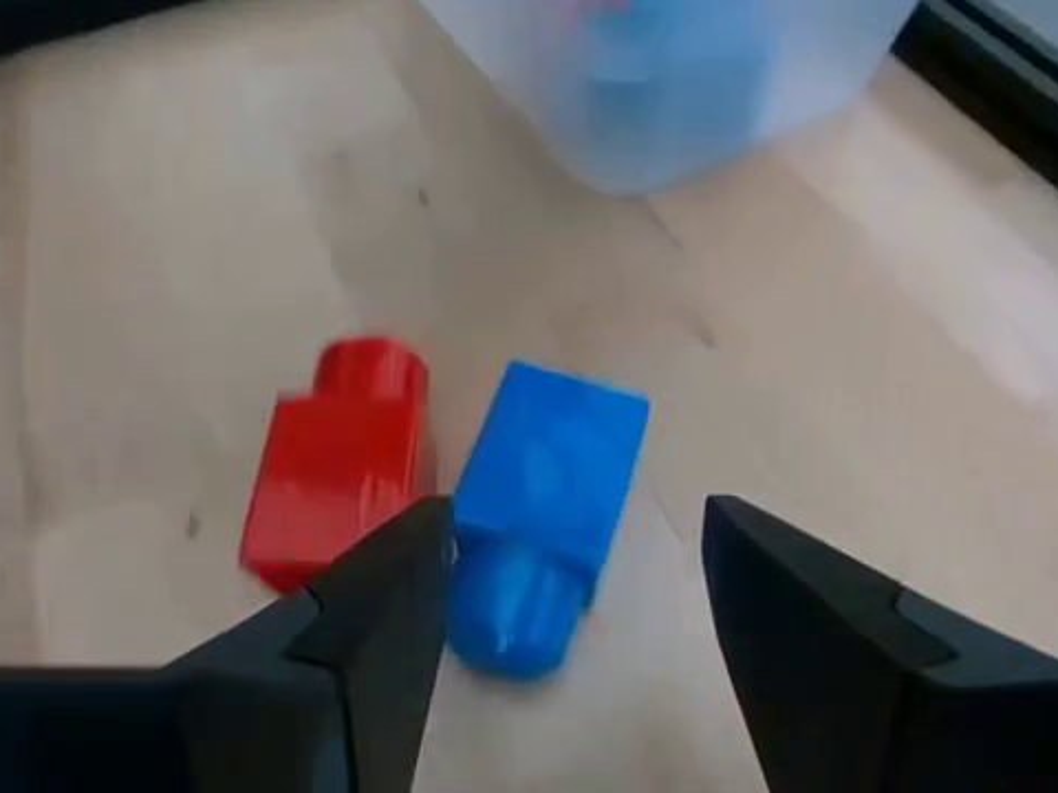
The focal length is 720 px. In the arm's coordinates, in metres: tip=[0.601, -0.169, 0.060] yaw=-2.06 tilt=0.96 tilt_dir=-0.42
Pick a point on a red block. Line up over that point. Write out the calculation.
Red block: at (331, 461)
Where the gripper would land: (582, 586)
Error right in the picture ≈ -0.049 m
Error up in the picture ≈ 0.024 m
Picture right, in the arm's axes = (cos(yaw), sin(yaw)) = (cos(-2.06), sin(-2.06)) = (-0.470, -0.883)
Picture up, in the arm's axes = (-sin(yaw), cos(yaw)) = (0.883, -0.470)
Move = error right × picture right + error up × picture up = -0.049 × (-0.470, -0.883) + 0.024 × (0.883, -0.470) = (0.044, 0.032) m
Target = tip + move = (0.601, -0.169) + (0.044, 0.032) = (0.645, -0.137) m
Distance to move = √(0.044² + 0.032²) = 0.054 m
Lined up to begin with (within 0.02 m)? 0.054 ≥ 0.02, so no
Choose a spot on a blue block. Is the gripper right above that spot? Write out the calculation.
Blue block: at (552, 496)
Where the gripper would land: (582, 586)
Error right in the picture ≈ -0.005 m
Error up in the picture ≈ 0.016 m
Picture right, in the arm's axes = (cos(yaw), sin(yaw)) = (cos(-2.06), sin(-2.06)) = (-0.470, -0.883)
Picture up, in the arm's axes = (-sin(yaw), cos(yaw)) = (0.883, -0.470)
Move = error right × picture right + error up × picture up = -0.005 × (-0.470, -0.883) + 0.016 × (0.883, -0.470) = (0.016, -0.003) m
Target = tip + move = (0.601, -0.169) + (0.016, -0.003) = (0.617, -0.172) m
Distance to move = √(0.016² + (-0.003)²) = 0.016 m
Lined up (within 0.02 m)? 0.016 < 0.02, so yes
